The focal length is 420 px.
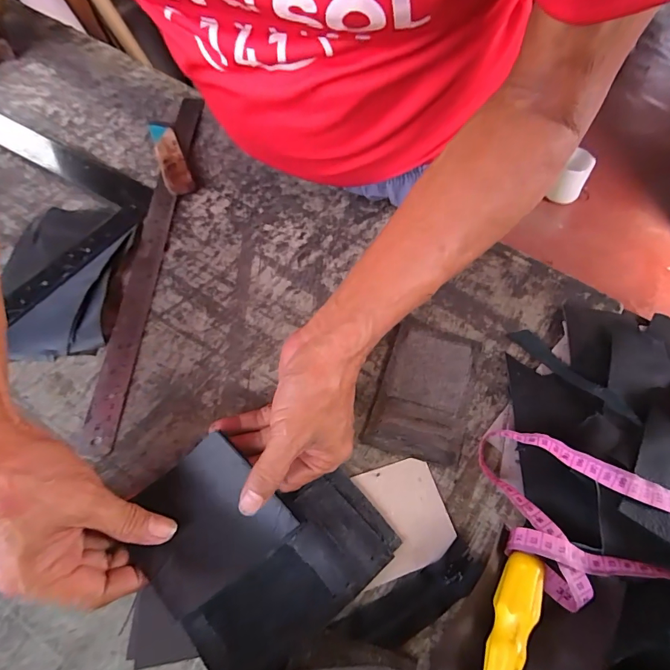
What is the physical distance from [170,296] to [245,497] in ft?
0.768

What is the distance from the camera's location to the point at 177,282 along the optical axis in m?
0.440

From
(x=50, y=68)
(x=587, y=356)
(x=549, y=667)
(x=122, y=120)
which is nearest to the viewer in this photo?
(x=549, y=667)

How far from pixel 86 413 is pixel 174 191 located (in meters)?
0.265

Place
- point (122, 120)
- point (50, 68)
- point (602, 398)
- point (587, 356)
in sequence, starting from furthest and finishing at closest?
point (50, 68) → point (122, 120) → point (587, 356) → point (602, 398)

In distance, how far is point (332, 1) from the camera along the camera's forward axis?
22.7 cm

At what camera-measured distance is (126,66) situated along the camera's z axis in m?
0.659

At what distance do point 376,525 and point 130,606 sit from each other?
0.562 ft

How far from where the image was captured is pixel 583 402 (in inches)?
12.64

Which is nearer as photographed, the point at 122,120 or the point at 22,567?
the point at 22,567

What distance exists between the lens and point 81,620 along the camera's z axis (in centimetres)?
27.4

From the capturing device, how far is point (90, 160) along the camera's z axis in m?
0.547

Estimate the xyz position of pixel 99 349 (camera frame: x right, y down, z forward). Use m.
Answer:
(-0.202, 0.017, 0.397)

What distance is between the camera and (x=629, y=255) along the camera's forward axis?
66.16 inches

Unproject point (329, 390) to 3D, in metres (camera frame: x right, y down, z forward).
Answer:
(-0.001, 0.038, 0.269)

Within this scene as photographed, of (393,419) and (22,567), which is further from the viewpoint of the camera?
(393,419)

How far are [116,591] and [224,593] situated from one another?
0.063 m

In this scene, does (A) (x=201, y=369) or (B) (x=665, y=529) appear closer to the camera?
(B) (x=665, y=529)

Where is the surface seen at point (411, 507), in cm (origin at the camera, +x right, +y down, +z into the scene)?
(5.9, 13.2, 29.5)

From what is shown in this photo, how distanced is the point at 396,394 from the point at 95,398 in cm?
24.8

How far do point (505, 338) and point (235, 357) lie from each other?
0.821 ft

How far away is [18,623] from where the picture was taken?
277 mm

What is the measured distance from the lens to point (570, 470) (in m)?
0.281
